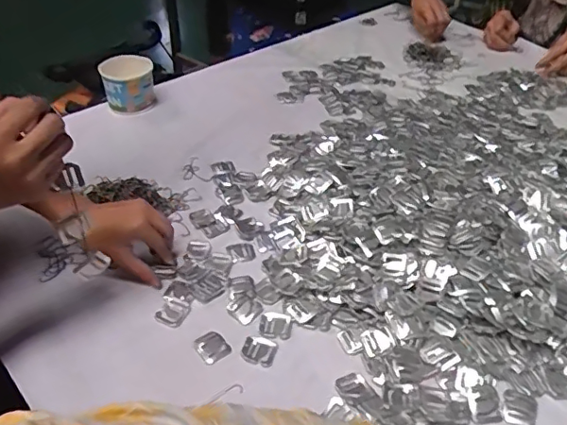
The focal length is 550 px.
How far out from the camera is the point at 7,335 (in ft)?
1.916

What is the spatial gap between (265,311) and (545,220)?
0.348 meters

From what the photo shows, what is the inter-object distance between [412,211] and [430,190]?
0.050 metres

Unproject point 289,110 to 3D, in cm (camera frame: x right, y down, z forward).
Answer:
(1.1, -18.3, 97.9)

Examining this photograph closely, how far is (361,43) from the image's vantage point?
119.5 centimetres

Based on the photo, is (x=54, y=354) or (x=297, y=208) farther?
(x=297, y=208)

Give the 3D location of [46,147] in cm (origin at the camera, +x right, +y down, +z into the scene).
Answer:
(-18.7, -5.1, 42.9)

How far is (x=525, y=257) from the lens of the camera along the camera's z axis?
62.2 cm

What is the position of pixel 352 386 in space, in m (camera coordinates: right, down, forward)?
(0.069, 0.174, 0.552)

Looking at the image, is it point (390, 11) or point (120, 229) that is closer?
point (120, 229)

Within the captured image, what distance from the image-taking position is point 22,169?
421 mm

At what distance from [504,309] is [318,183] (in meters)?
0.304

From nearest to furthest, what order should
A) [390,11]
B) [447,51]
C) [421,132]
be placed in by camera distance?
[421,132] < [447,51] < [390,11]

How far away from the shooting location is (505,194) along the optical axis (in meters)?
0.693

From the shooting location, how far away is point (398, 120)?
0.934 meters

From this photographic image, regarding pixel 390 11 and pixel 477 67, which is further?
pixel 390 11

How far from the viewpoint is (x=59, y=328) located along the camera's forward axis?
602 mm

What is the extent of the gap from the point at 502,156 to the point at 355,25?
678mm

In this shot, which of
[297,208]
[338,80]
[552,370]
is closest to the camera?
[552,370]

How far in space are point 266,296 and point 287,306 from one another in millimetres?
30

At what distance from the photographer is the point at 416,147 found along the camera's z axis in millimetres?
828

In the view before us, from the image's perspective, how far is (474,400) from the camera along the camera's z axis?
54.0cm

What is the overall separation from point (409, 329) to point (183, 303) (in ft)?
0.830
